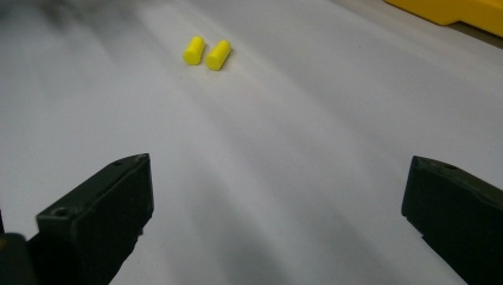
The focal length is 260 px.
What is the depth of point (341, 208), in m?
0.124
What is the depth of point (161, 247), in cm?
12.5
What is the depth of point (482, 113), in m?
0.144
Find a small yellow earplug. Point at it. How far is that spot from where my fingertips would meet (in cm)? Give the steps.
Where the fingertips would meet: at (271, 157), depth ~ 11.2 cm
Small yellow earplug: at (217, 56), depth ~ 18.4 cm
Forward = object depth - fingertip depth = 18.4 - 11.2 = 7.2 cm
Right of the fingertips ~ -3.3 cm
Down from the fingertips ~ -6.8 cm
Total distance = sqrt(forward**2 + right**2 + down**2) = sqrt(7.2**2 + (-3.3)**2 + (-6.8)**2) = 10.4 cm
